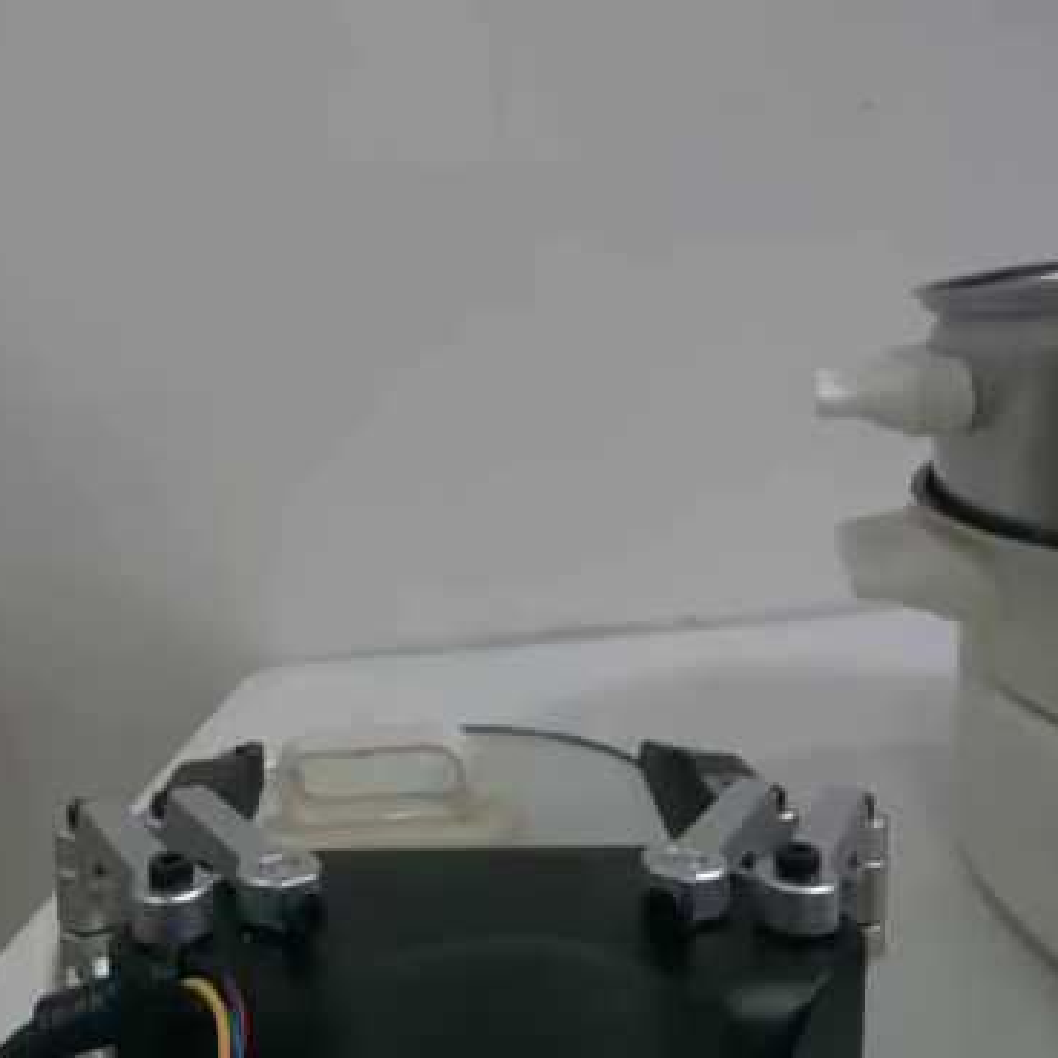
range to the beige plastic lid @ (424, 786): 0.397 m
